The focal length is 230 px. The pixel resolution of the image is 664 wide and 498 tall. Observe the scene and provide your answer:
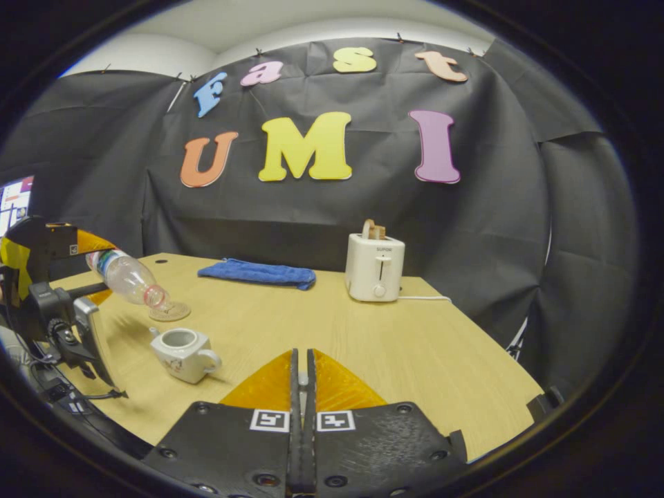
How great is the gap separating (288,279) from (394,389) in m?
0.441

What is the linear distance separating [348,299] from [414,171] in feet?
1.547

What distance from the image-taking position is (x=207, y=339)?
20.0 cm

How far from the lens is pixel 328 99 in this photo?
67.1cm

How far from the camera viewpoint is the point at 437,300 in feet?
1.715

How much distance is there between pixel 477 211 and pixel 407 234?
10.21 inches

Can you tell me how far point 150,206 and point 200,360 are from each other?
111.6 centimetres

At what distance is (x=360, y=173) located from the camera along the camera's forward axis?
67.7 cm

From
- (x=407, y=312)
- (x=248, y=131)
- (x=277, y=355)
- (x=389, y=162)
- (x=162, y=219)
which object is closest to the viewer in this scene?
(x=277, y=355)

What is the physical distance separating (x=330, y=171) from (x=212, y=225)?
0.530m

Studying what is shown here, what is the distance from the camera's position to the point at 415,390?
0.201m

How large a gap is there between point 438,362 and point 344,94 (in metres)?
0.950

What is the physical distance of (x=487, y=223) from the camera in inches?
22.72

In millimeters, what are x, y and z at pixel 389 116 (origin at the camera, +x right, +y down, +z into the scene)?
(213, -517, 618)

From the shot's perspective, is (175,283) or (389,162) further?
(389,162)

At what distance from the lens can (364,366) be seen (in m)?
0.259

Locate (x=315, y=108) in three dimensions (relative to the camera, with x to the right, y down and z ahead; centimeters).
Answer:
(-4.3, -61.5, 68.7)

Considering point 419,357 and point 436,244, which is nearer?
point 419,357

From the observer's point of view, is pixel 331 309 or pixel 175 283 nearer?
pixel 331 309

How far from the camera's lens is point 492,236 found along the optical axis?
22.72 inches

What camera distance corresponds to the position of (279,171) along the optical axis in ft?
2.471

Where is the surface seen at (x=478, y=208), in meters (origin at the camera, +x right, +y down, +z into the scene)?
(0.472, -0.146, 0.579)

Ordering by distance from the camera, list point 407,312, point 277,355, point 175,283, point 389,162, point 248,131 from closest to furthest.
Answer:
point 277,355, point 407,312, point 175,283, point 389,162, point 248,131
